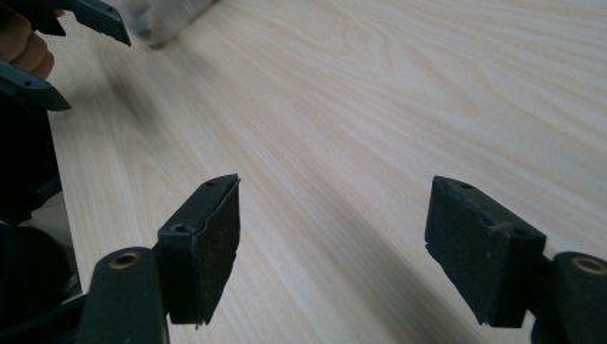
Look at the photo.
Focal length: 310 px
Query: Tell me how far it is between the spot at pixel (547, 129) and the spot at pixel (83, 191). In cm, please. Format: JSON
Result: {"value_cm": 30.5}
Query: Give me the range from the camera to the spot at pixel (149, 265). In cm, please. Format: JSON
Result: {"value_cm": 6.3}
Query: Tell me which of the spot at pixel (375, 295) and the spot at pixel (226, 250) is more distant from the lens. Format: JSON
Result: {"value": "spot at pixel (375, 295)"}
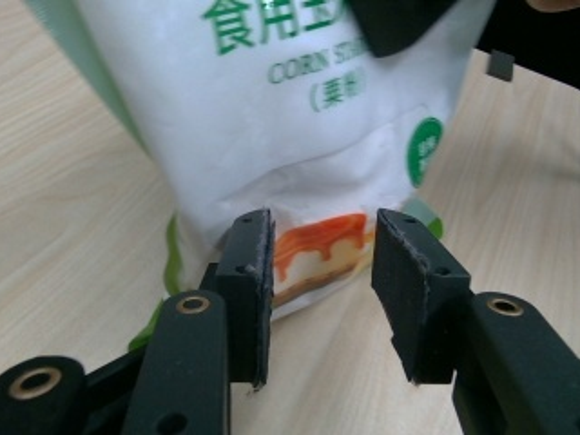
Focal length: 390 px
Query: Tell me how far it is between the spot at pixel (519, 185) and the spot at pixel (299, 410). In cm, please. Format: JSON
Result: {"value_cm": 19.1}
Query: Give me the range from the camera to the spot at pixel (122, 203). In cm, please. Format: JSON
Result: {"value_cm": 18.8}
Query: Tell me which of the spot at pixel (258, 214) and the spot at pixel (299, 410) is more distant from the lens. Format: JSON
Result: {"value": "spot at pixel (299, 410)"}
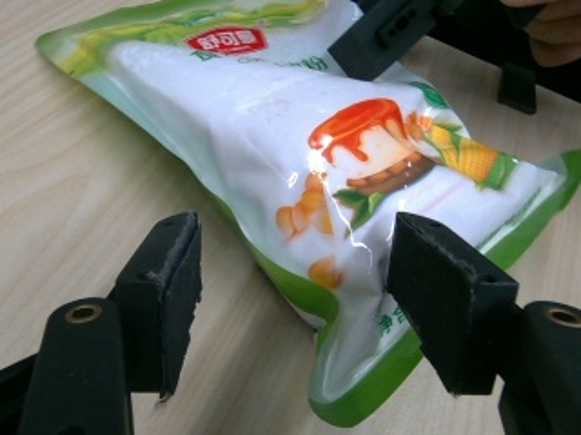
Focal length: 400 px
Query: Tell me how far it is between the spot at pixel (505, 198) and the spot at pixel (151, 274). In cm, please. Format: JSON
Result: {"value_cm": 9.4}
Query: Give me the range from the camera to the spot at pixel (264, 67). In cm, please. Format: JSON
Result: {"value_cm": 13.7}
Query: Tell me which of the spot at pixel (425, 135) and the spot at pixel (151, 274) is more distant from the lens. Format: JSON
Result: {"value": "spot at pixel (425, 135)"}
